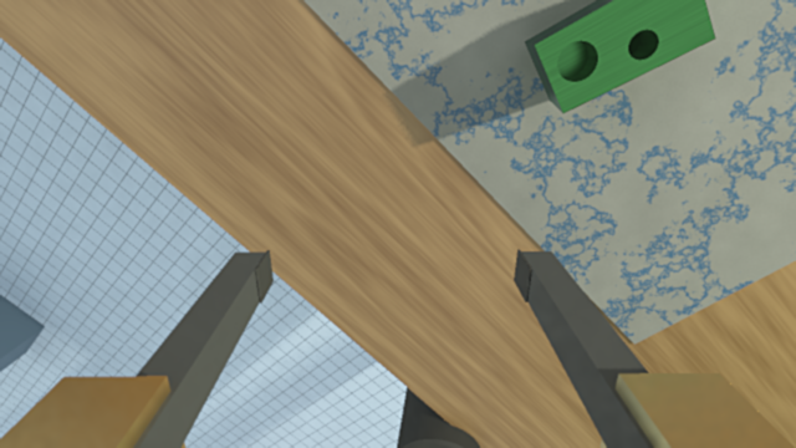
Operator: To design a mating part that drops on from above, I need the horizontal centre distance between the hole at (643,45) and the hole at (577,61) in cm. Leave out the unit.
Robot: 3.1
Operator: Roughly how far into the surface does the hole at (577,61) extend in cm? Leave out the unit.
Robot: 2.1
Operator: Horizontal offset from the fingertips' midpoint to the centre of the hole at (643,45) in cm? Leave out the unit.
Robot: 12.9
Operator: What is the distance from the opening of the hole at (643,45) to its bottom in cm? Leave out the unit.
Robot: 2.5
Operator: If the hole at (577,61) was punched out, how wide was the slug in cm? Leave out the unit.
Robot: 2.0
